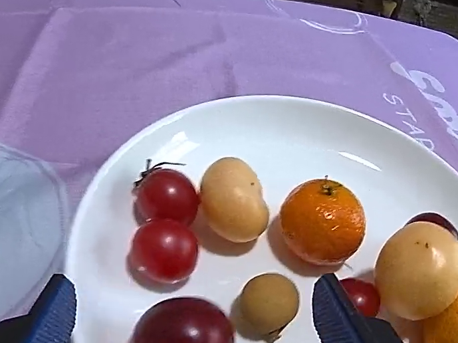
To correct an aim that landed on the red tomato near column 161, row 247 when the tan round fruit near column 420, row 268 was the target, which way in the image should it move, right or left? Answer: Right
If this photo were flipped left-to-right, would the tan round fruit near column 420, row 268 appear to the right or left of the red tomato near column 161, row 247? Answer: Left
